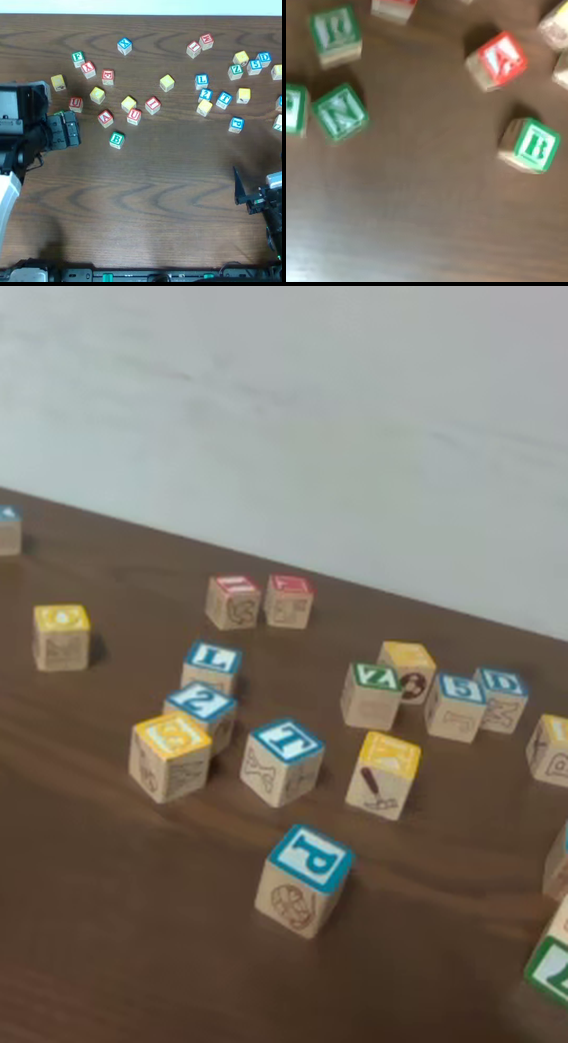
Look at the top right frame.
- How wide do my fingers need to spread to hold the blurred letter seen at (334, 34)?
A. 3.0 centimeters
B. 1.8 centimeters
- A
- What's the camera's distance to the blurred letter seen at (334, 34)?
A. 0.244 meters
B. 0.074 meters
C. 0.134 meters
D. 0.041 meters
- A
